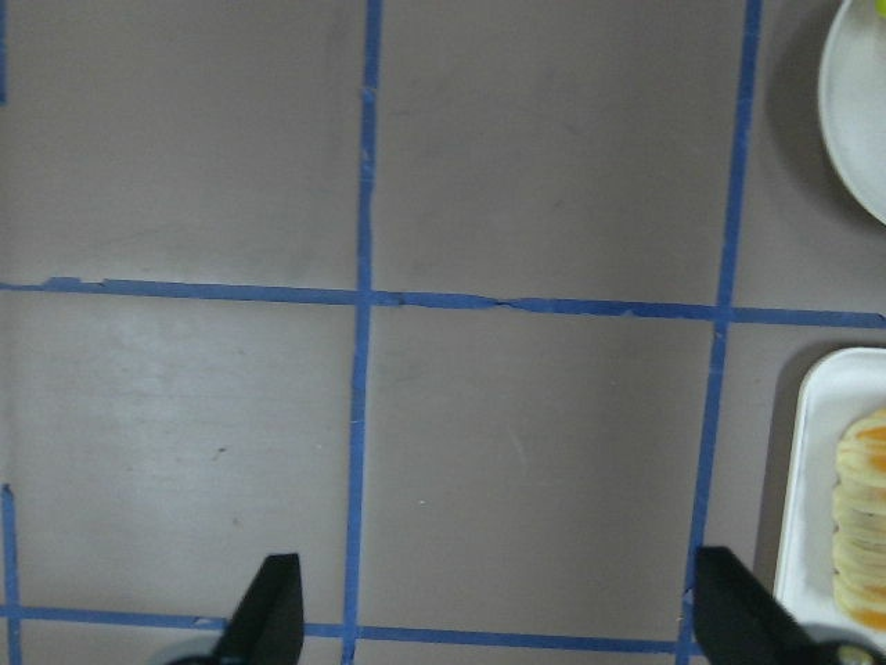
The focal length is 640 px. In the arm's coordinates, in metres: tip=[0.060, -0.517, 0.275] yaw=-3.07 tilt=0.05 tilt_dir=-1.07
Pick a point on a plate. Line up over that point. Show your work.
Plate: at (853, 58)
Where the gripper would land: (473, 389)
Gap right in the picture ≈ 0.241 m
Gap up in the picture ≈ 0.205 m
Picture right, in the arm's axes = (cos(yaw), sin(yaw)) = (cos(-3.07), sin(-3.07)) = (-0.997, -0.072)
Picture up, in the arm's axes = (-sin(yaw), cos(yaw)) = (0.072, -0.997)
Move = gap right · picture right + gap up · picture up = 0.241 · (-0.997, -0.072) + 0.205 · (0.072, -0.997) = (-0.226, -0.222) m
New position = tip + move = (0.060, -0.517) + (-0.226, -0.222) = (-0.166, -0.739) m
Distance to move = √((-0.226)² + (-0.222)²) = 0.317 m
Lined up before moving (within 0.02 m)? 0.317 ≥ 0.02, so no
